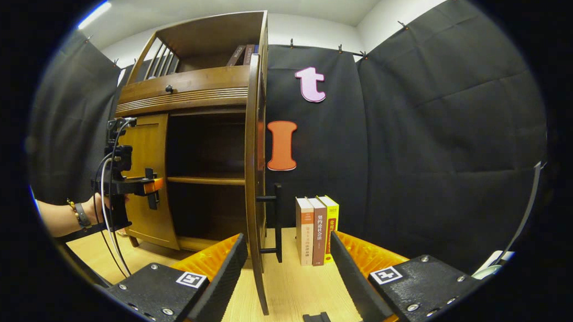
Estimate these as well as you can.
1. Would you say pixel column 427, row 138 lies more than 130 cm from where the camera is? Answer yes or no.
No
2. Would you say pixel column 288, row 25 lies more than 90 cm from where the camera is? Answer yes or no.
Yes
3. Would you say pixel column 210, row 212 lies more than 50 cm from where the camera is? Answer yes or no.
Yes
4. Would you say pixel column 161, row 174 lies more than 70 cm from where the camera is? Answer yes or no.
No
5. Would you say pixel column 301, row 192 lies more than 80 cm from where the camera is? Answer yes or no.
Yes
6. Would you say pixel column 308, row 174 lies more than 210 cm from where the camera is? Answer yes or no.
No
